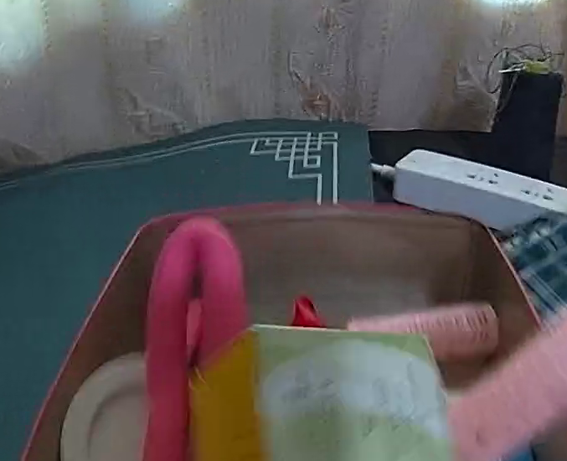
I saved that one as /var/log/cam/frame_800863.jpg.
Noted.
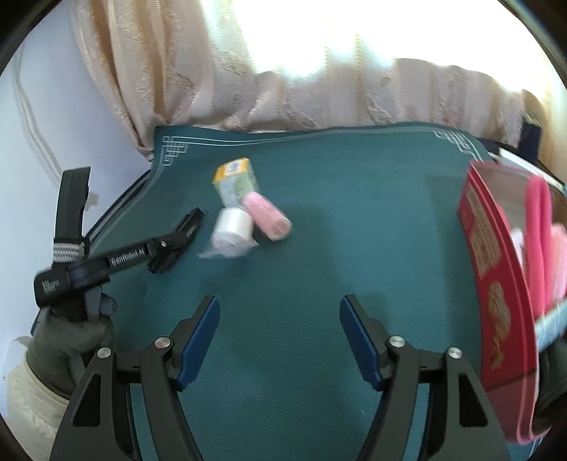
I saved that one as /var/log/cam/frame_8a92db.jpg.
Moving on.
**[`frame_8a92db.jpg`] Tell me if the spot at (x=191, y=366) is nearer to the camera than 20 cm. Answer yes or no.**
Yes

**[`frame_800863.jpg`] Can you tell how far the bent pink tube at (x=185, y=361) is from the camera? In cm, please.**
17.7 cm

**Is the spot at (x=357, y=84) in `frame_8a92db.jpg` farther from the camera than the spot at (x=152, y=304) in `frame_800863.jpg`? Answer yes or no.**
Yes

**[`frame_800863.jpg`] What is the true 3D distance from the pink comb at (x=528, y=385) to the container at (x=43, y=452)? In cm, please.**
16.2 cm

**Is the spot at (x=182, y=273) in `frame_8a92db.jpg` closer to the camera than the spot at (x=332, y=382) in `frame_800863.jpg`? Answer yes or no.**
No

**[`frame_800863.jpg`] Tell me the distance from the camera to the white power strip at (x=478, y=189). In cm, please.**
34.8 cm

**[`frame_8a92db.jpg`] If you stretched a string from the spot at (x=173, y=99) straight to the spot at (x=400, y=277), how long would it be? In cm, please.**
59.2 cm

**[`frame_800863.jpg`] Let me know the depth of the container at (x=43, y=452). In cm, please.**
15.4 cm

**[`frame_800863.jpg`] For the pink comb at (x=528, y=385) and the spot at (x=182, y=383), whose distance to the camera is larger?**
The spot at (x=182, y=383)

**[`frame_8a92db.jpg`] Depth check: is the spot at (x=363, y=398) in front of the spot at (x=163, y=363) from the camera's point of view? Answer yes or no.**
No

